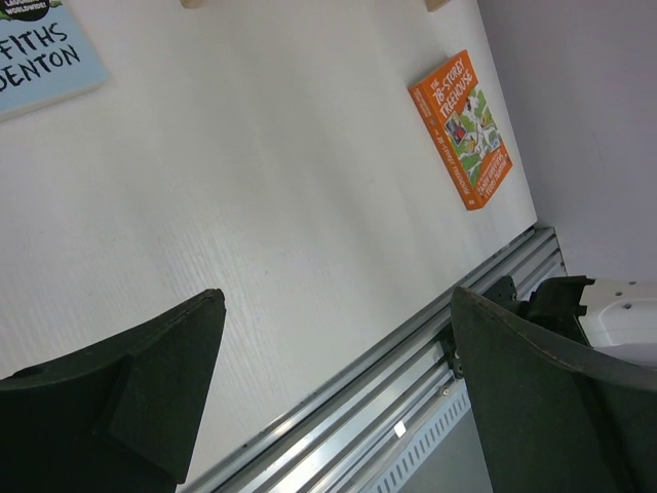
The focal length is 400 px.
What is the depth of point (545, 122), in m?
0.707
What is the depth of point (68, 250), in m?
0.278
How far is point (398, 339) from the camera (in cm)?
47.7
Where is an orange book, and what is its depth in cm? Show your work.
Pixel: (450, 100)
Opposite edges: (437, 70), (495, 189)
Size in pixels = √((495 - 437)² + (189 - 70)²) = 132 px
Physical size ≈ 19.6 cm
Depth = focal length × physical size / size in pixels = 400 × 19.6 / 132 = 59.4 cm
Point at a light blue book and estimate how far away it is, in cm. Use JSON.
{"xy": [51, 64], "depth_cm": 25.9}
